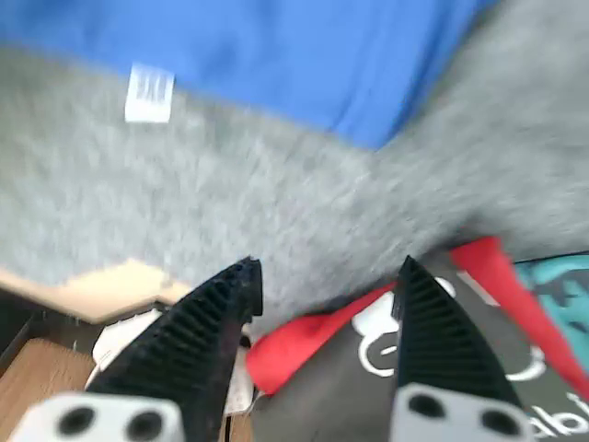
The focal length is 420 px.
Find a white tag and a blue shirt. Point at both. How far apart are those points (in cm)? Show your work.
White tag: pixel (149, 95), depth ≈ 17.2 cm
Blue shirt: pixel (277, 47), depth ≈ 15.4 cm
Offset across the image ≈ 5.4 cm
Depth offset = 17.2 − 15.4 = 1.8 cm
Straight-line distance = √(offset across the image² + depth offset²) = √(5.4² + 1.8²) = 5.7 cm
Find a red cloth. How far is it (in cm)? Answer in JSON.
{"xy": [294, 345], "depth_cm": 21.3}
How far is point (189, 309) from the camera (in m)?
0.105
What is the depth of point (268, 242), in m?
0.211
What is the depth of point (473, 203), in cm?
18.4
